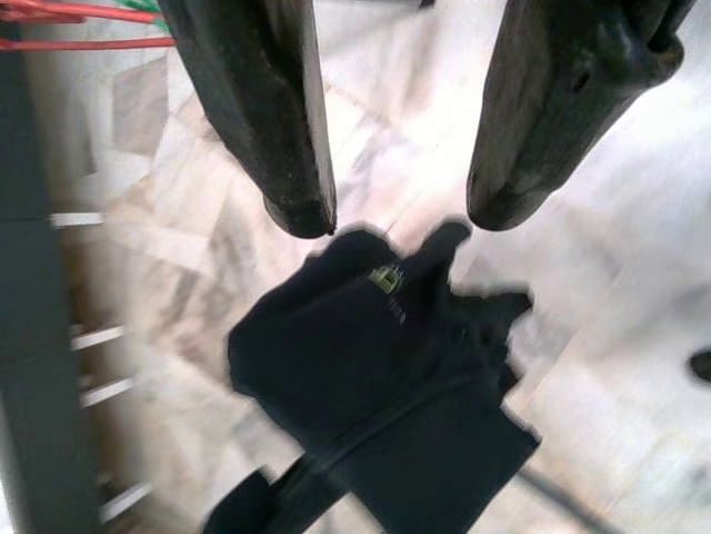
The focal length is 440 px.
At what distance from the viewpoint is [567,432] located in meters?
0.940

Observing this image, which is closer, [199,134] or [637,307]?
[637,307]

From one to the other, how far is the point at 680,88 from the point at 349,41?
0.651 m

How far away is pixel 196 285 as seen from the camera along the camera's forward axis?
52.16 inches

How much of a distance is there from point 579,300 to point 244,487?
70.0cm

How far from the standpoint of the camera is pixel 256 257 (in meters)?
1.210

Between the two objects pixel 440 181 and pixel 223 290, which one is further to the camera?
pixel 223 290

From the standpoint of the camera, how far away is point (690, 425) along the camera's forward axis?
823mm

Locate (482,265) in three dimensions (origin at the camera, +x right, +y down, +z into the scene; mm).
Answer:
(270, -18, 950)

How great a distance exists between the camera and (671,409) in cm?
83.3

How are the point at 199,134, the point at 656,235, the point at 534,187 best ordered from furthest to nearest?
1. the point at 199,134
2. the point at 656,235
3. the point at 534,187

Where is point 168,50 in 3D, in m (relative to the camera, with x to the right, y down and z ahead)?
(-0.520, -0.618, 1.223)

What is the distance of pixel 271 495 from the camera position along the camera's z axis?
0.558 meters

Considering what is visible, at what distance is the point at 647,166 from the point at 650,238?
0.425 ft

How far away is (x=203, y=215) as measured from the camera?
1.268 m

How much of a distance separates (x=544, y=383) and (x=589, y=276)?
24.8 cm

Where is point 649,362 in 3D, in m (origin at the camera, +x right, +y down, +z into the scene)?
(0.555, 0.167, 0.836)

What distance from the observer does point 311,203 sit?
8.3 centimetres

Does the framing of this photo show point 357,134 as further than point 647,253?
Yes

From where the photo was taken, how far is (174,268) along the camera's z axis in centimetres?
135.5

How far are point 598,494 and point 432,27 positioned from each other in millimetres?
1035

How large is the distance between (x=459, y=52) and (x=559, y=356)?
65.8 centimetres

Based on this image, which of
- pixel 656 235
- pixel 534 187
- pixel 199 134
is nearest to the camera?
pixel 534 187
